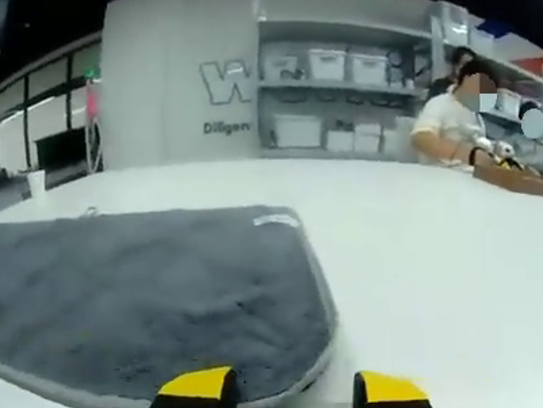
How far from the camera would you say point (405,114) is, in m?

2.660 m

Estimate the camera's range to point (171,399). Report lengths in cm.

7.6 cm

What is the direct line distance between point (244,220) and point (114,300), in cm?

19.9 cm

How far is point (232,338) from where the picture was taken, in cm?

14.4 cm

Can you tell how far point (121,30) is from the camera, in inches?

91.0 in

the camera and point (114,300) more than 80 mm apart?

Yes

